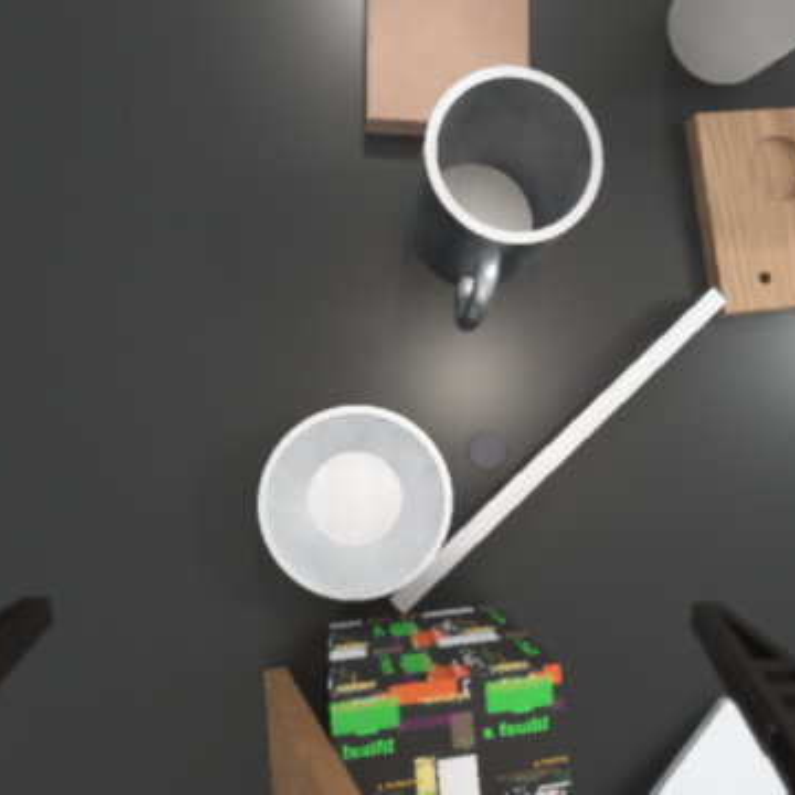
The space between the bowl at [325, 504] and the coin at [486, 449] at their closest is 1.1 inches.
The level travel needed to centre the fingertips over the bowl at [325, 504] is 0.2 inches.
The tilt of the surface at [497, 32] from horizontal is 0°.
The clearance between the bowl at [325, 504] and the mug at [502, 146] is 1.9 inches.
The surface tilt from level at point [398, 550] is 52°.
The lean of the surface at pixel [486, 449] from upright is 90°.
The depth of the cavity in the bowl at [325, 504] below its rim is 1.0 inches.
